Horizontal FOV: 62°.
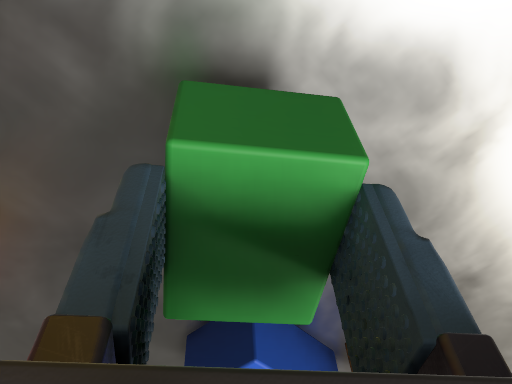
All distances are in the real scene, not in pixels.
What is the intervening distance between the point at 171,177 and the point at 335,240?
0.177 feet

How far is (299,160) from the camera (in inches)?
4.45

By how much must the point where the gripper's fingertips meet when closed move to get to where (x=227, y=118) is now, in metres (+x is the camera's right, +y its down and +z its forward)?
(-0.008, -0.030, -0.010)

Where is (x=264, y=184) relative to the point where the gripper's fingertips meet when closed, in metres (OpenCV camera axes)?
(0.002, -0.012, -0.014)

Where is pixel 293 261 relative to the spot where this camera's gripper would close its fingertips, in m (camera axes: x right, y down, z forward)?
(0.012, 0.013, 0.006)

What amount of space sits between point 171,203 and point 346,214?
0.051m

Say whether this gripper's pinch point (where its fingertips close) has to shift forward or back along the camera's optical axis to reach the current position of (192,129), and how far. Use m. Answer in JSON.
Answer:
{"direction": "back", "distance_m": 0.017}

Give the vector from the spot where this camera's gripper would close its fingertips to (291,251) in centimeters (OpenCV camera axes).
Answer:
(1.1, 0.9, 0.3)

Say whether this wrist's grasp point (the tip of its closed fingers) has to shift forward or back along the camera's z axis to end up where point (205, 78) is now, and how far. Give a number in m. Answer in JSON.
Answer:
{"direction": "forward", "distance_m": 0.047}

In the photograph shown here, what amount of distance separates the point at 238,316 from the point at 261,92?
3.10 inches

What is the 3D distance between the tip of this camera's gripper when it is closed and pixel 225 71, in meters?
0.076

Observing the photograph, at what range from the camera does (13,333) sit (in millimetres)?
277

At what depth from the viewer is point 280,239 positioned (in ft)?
0.428

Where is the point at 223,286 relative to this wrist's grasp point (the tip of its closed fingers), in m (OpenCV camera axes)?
(-0.011, 0.022, 0.011)

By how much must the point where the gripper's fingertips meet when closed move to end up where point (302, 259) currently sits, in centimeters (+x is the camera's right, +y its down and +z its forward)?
(1.5, 1.2, 0.5)

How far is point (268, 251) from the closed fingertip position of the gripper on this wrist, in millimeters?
10

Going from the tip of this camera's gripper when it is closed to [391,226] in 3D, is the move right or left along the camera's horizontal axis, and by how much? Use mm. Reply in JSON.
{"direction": "right", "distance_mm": 34}

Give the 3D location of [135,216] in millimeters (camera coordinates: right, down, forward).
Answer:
(-28, 6, 97)

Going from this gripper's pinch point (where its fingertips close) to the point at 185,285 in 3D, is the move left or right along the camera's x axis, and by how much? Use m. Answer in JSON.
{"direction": "left", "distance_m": 0.023}

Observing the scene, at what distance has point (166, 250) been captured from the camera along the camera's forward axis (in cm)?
13.1
